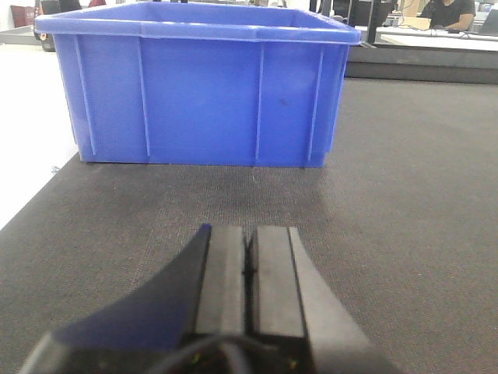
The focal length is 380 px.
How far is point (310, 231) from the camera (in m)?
0.369
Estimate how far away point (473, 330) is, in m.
0.267
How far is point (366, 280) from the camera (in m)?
0.308
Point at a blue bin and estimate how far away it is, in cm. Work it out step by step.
Pixel: (172, 82)
Edge pixels: (63, 80), (341, 87)
Span in the image = sqrt((341 - 63)^2 + (87 - 80)^2) = 278 px
Actual span ≈ 31.7 cm
Depth = focal length * actual span / span in the image = 380 * 31.7 / 278 = 43.3 cm
